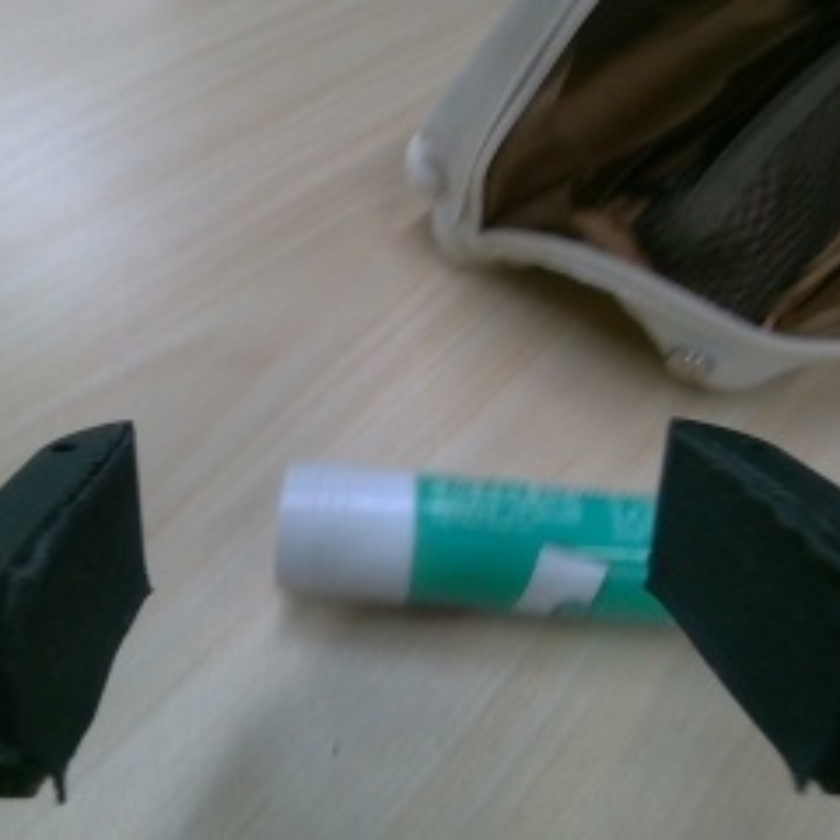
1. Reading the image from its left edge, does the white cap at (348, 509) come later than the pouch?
No.
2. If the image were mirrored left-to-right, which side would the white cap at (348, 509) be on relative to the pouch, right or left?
Right.
